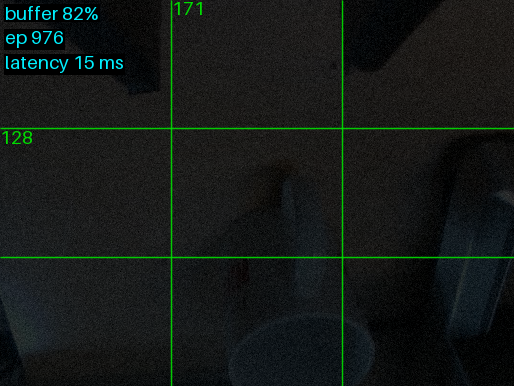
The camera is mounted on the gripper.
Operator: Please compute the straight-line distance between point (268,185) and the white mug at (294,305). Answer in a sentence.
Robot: My estimate is 4 inches.
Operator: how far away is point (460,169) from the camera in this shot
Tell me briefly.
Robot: 14 inches, roughly.
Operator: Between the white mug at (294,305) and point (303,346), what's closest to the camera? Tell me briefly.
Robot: the white mug at (294,305)
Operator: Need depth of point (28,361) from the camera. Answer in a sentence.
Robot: Its depth is about 17 inches.
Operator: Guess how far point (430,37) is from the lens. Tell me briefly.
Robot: About 12 inches from the camera.
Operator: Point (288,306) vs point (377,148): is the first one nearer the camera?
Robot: yes
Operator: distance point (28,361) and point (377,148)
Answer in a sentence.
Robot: I'd say 12 inches.
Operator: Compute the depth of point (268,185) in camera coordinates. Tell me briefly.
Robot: About 14 inches from the camera.
